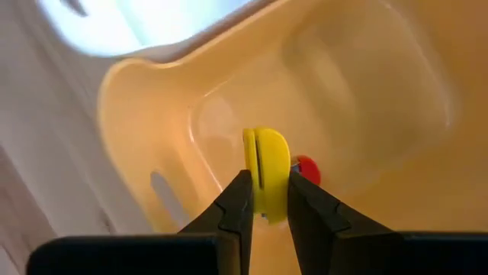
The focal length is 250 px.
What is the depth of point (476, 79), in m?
0.152
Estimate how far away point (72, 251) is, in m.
0.035
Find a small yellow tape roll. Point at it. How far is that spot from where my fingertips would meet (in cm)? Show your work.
Where the fingertips would meet: pixel (272, 179), depth ~ 10.9 cm
Small yellow tape roll: pixel (265, 175), depth ~ 9.7 cm
Ahead = object depth - fingertip depth = 9.7 - 10.9 = -1.2 cm
Right of the fingertips ~ -0.4 cm
Down from the fingertips ~ -0.4 cm
Total distance = sqrt(ahead**2 + right**2 + down**2) = sqrt((-1.2)**2 + (-0.4)**2 + (-0.4)**2) = 1.3 cm
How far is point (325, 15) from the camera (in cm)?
16.6
